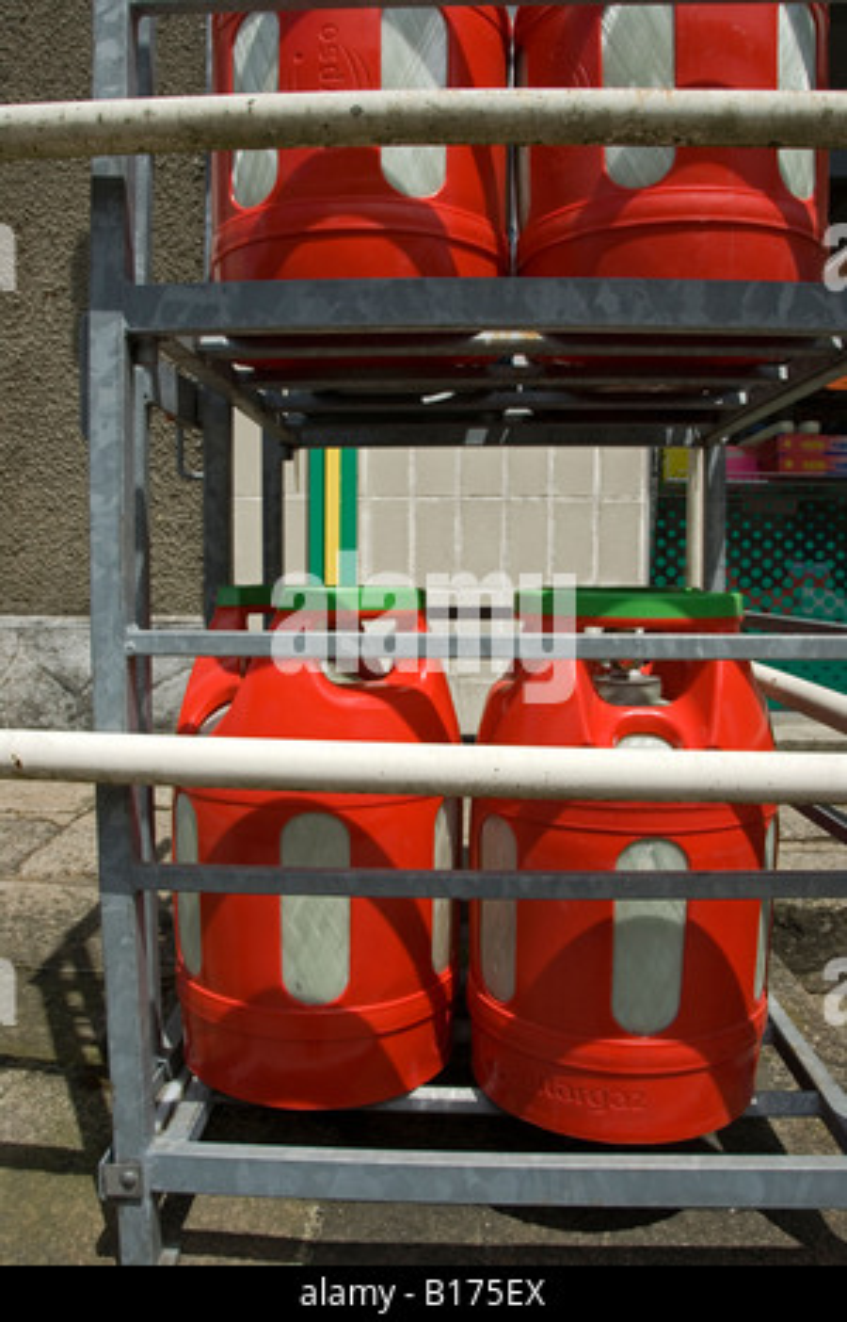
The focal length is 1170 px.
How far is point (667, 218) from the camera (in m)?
1.103
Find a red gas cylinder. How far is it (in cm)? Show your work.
Position in the image: (622, 959)
Edges: (611, 1139), (639, 597)
Span in pixels = sqrt((639 - 611)**2 + (1139 - 597)**2) = 543 px
True span ~ 56.0 cm
Distance from the camera = focal length * true span / span in pixels = 1170 * 56.0 / 543 = 120.7 cm
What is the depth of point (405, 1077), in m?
1.292
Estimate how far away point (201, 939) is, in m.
1.274
